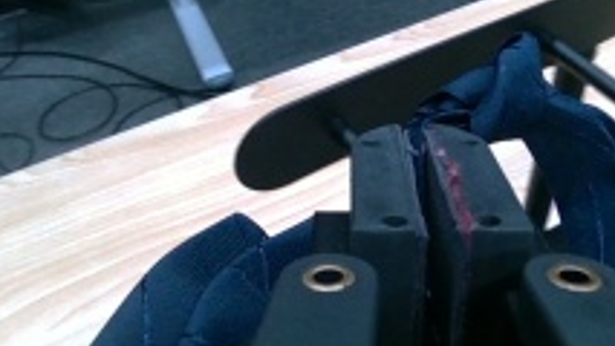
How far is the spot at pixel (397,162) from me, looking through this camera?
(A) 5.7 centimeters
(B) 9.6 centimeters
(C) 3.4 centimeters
(B)
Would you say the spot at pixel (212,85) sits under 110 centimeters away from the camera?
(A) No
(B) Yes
(A)
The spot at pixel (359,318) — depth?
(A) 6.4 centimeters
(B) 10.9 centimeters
(A)
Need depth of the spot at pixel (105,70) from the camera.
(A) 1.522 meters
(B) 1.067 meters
(A)
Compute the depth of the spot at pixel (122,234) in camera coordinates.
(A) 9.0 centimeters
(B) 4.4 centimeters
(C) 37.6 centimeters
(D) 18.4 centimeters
(C)
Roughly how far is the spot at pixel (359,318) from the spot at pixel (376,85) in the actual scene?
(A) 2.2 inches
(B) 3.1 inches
(B)
